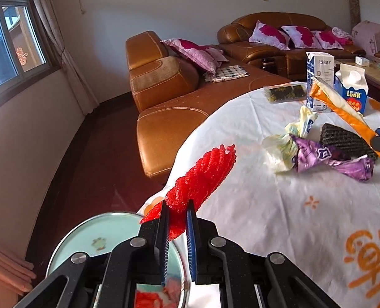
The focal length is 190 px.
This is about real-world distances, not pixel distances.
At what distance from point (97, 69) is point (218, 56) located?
158.6cm

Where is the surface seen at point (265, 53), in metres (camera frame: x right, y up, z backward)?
(0.768, 1.011, -1.617)

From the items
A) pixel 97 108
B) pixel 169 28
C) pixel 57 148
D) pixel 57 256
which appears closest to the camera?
pixel 57 256

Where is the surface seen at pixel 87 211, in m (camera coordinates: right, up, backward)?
(-0.700, -0.395, -1.133)

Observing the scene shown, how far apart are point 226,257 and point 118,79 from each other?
268.5 centimetres

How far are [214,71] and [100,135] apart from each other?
1.398 meters

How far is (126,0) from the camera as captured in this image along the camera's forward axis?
1.751 m

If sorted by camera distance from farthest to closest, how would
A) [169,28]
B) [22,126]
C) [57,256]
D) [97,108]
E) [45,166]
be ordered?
[97,108], [169,28], [45,166], [22,126], [57,256]

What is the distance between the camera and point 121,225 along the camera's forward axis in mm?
273

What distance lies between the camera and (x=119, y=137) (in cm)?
181.0

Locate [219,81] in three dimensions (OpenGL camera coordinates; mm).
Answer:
(202, 491, -1220)

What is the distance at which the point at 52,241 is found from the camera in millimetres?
937

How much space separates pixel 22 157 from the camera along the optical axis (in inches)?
38.31

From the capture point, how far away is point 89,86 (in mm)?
2111

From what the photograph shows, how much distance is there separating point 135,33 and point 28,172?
6.746ft

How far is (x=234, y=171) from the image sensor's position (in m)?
0.268

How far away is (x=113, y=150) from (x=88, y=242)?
1498 millimetres

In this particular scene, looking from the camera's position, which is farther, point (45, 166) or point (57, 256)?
point (45, 166)

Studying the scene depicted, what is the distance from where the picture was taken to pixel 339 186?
20.6 centimetres

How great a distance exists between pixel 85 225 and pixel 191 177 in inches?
8.81

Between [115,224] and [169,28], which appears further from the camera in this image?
[169,28]

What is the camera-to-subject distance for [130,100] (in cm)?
254.3
